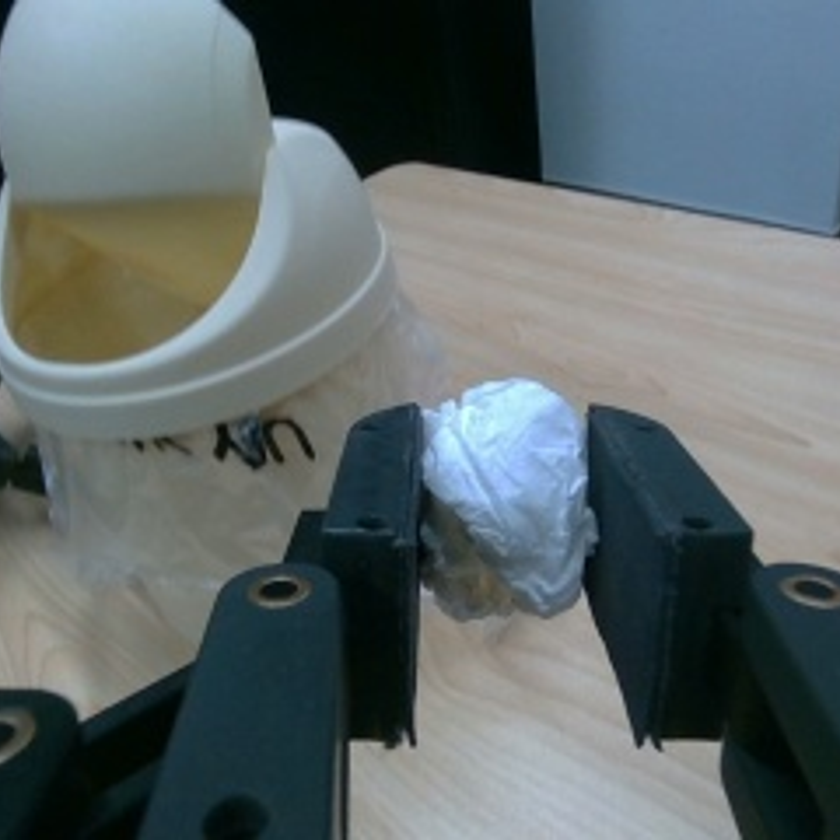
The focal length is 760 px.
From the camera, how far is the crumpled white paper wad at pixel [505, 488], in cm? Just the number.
9.2
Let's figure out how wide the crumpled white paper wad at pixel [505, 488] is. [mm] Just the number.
19
